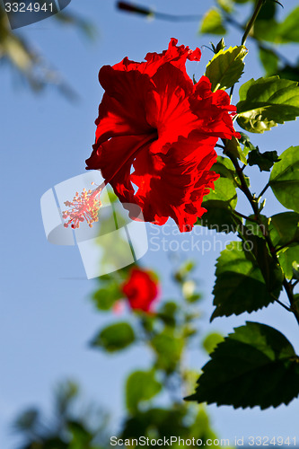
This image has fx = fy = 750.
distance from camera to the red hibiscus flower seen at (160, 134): 52 cm
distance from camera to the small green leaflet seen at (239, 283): 53 cm
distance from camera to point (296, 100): 52 cm
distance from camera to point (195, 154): 50 cm
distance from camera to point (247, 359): 52 cm
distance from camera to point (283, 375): 51 cm
